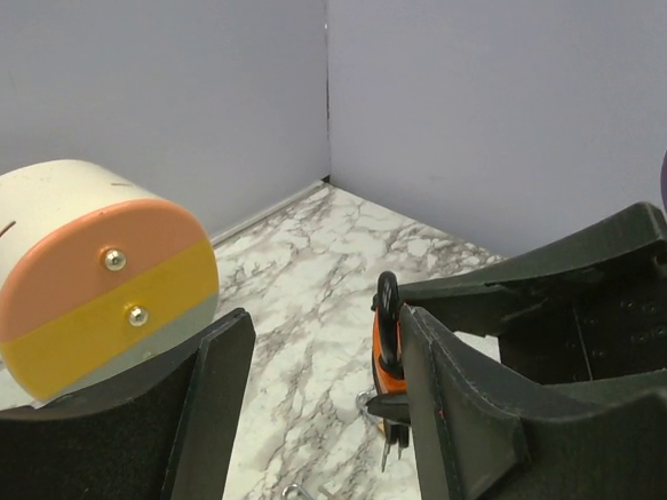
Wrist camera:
**How far is the spot at pixel (283, 224) from me, looking through this camera, in meters? Round it.**
approximately 0.86 meters

**The spot at pixel (425, 179) is further than the spot at pixel (564, 412) by how much, in meters? Round it.**
approximately 0.81 meters

**Judging from the image, how far is the spot at pixel (283, 224) from the spot at pixel (564, 412), in meters? Round it.**
approximately 0.81 meters

**What is the depth separation between the spot at pixel (598, 277) and the spot at pixel (222, 55), the farther of the two, in meters? Round it.**
approximately 0.53 meters

**Distance of the spot at pixel (160, 158) from the lens, in meters? Round it.**
approximately 0.70 meters

**What's the depth of the spot at pixel (435, 124) in this frame, in meters? Round it.**
approximately 0.80 meters

**Give an estimate of the distance between the spot at pixel (425, 179) and the spot at pixel (160, 158). (Unit: meters) Round it.**
approximately 0.48 meters

**Find the distance between the spot at pixel (435, 124) and the spot at pixel (598, 277). (Unit: meters) Round it.**
approximately 0.66 meters

